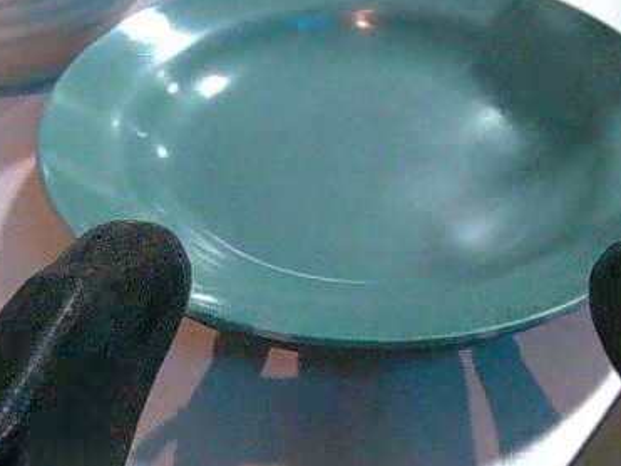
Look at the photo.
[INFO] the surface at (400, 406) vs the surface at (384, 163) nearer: the surface at (400, 406)
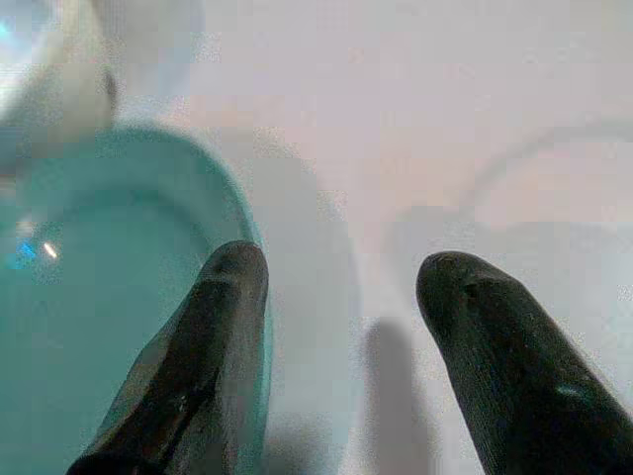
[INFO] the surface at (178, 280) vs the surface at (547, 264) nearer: the surface at (547, 264)
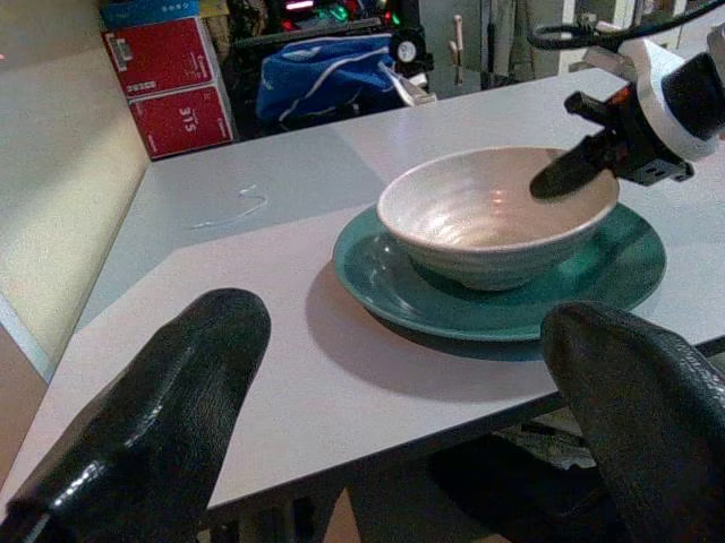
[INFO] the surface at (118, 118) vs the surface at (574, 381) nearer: the surface at (574, 381)
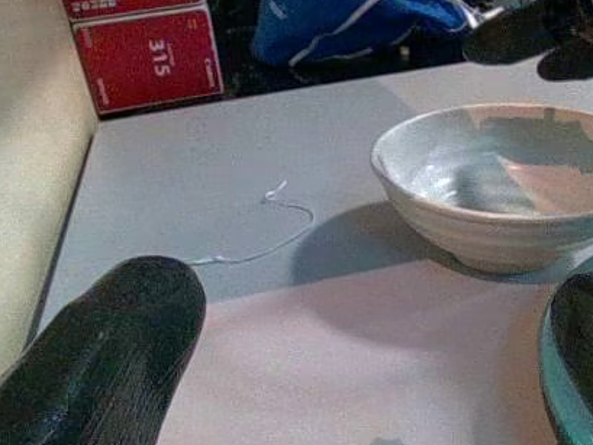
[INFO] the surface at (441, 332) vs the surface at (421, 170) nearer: the surface at (441, 332)
